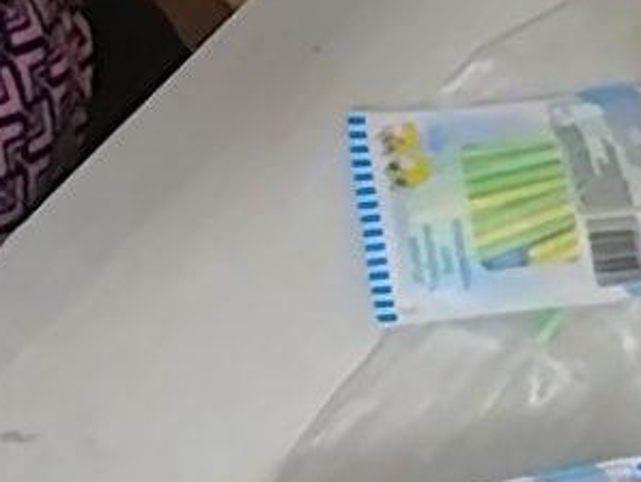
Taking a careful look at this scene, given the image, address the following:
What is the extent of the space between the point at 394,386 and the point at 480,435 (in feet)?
0.089

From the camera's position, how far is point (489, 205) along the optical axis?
0.382 metres

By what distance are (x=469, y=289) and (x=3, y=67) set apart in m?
0.171

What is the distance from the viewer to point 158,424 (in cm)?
36.6

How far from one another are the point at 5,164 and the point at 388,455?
0.163m

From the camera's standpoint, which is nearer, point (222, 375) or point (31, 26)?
point (222, 375)

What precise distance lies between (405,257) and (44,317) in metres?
0.104

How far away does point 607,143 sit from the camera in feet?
1.288

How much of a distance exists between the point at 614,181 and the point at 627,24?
0.052m

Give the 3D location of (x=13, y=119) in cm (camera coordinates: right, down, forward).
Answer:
(-10.2, -4.0, 42.9)

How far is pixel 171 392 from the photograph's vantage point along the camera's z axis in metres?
0.368

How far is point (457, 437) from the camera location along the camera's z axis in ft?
1.199

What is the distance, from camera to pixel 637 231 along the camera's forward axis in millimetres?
384

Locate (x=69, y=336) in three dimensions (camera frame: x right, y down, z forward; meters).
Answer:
(-0.071, 0.027, 0.368)

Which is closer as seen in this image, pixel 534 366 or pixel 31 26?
pixel 534 366

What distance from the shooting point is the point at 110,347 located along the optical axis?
0.369m

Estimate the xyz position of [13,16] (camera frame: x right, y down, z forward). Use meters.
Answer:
(-0.102, -0.075, 0.430)

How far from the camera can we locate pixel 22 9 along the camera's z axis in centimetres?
43.2

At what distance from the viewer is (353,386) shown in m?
0.368
